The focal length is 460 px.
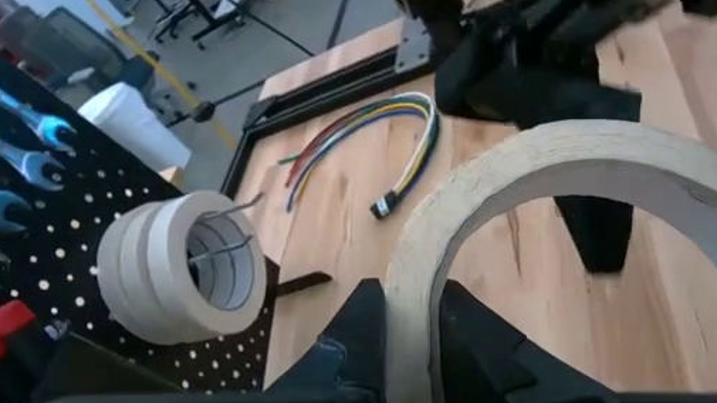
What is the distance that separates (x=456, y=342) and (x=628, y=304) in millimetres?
313

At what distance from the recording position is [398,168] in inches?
21.89

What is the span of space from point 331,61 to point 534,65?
67.8 cm

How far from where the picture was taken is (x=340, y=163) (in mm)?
629

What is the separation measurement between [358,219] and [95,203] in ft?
0.909

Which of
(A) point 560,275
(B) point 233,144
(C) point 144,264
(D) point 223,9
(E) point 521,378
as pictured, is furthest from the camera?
(D) point 223,9

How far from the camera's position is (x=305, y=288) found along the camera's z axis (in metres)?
0.517

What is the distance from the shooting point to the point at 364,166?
1.952ft

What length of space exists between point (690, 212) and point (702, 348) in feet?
0.830

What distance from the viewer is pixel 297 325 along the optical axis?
49.0 cm

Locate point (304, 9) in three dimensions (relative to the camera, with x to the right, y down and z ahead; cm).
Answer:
(-40.3, -144.9, 356.8)

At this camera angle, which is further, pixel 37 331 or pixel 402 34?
pixel 402 34

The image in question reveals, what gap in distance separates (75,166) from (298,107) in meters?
0.462

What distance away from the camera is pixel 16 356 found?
19.9 centimetres

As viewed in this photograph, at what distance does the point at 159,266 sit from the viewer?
12.43 inches

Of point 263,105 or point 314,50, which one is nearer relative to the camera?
point 263,105

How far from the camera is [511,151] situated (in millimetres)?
103

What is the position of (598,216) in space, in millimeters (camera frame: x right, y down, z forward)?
(76, 5, 142)

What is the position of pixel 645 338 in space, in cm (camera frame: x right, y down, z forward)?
(19.9, 9.5, 30.6)

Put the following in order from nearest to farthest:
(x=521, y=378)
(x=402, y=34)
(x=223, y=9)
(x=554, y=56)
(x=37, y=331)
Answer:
(x=521, y=378) < (x=554, y=56) < (x=37, y=331) < (x=402, y=34) < (x=223, y=9)

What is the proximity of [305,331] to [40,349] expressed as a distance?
30.0 cm

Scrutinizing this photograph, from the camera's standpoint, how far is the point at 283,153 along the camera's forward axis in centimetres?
72.6
